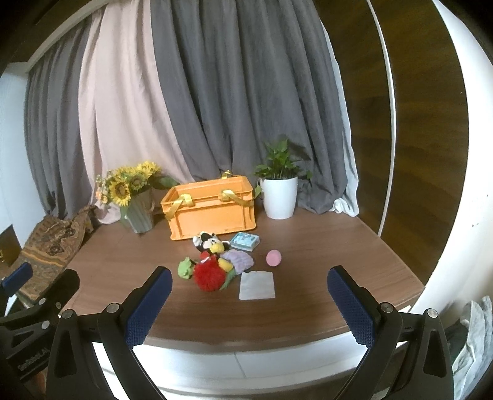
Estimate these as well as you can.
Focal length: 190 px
Suppose someone at the camera is told the green frog is rightward of the white potted plant. Were they told the truth? no
Which vertical edge of the frame is not the closest one to the sunflower vase, right or left? right
Tap the pink ball at pixel (273, 257) on its left side, camera view. Does the pink ball at pixel (273, 257) end up farther or closer, relative to the sunflower vase? farther
Tallying items from right to left across the image, does the white potted plant get tallied before the green frog? yes
